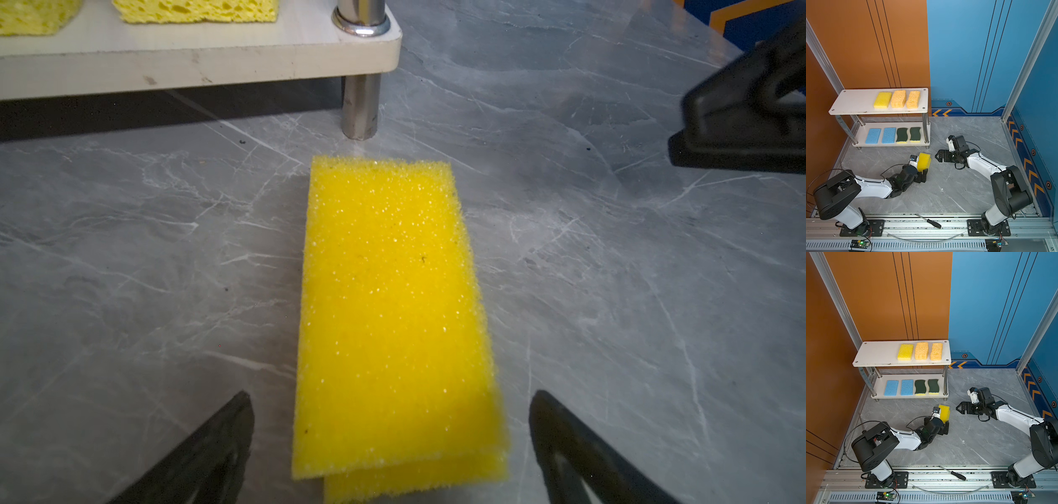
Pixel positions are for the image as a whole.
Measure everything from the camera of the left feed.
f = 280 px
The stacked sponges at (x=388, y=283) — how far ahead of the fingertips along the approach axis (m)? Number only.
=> 0.029
